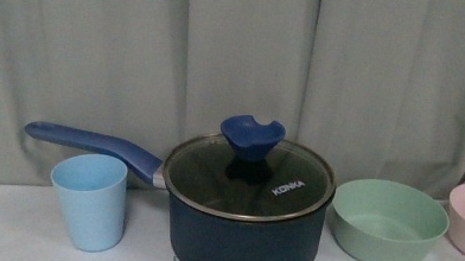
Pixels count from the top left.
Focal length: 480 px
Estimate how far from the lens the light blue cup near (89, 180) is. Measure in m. The light blue cup near (89, 180) sits about 0.518 metres away.
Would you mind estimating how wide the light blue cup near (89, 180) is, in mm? 65 millimetres
